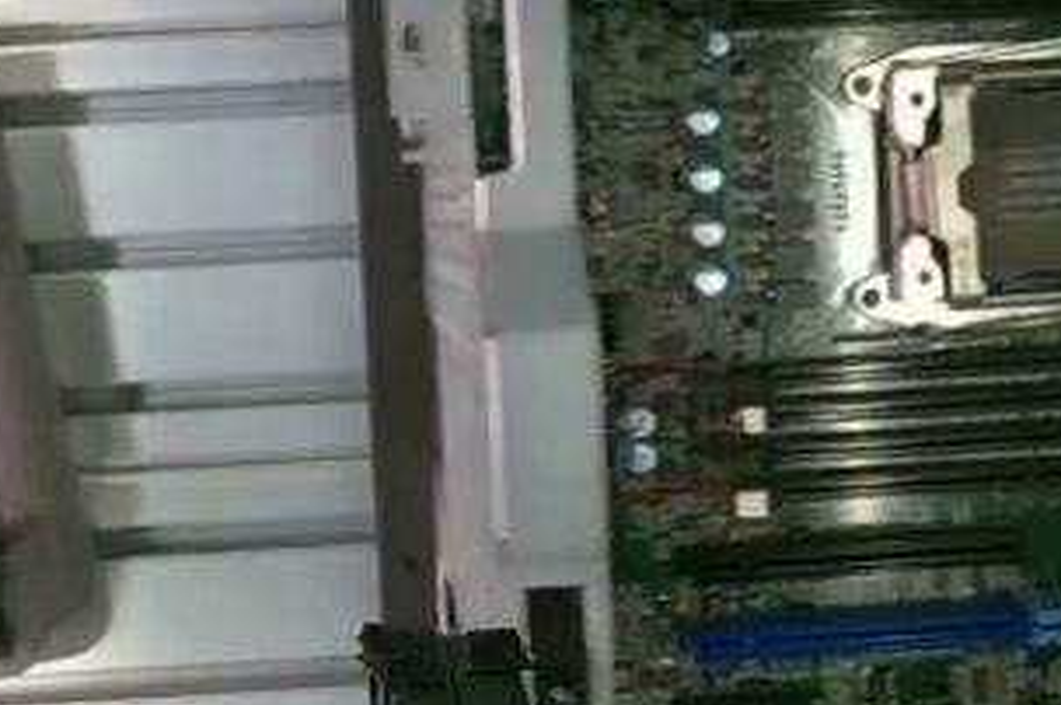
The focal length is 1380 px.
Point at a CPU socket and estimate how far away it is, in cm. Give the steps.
Location: (1038, 158)
Edge pixels: (1029, 42), (1043, 314)
Apparent span = √((1043 − 1029)² + (314 − 42)²) = 272 px
Actual span ≈ 7.3 cm
Distance from the camera = focal length × actual span / apparent span = 1380 × 7.3 / 272 = 37.0 cm
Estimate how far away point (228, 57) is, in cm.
38.0
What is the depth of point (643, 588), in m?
0.368
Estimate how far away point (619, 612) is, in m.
0.368
